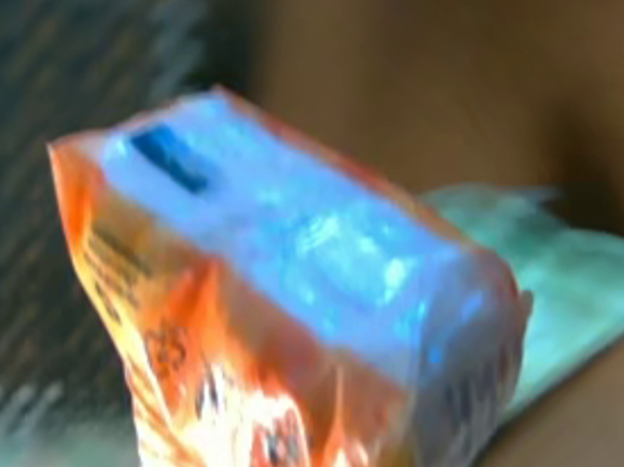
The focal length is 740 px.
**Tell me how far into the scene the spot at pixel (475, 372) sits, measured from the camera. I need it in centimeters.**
That's 7.5 cm.

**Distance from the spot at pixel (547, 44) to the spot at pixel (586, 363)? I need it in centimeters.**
roughly 8.8 cm

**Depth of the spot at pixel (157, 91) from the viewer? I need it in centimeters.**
The depth is 41.5 cm.

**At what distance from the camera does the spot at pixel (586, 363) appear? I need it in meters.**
0.184 m or so.

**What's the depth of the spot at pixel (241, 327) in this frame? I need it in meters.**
It's about 0.074 m away.

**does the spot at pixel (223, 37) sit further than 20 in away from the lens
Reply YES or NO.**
NO

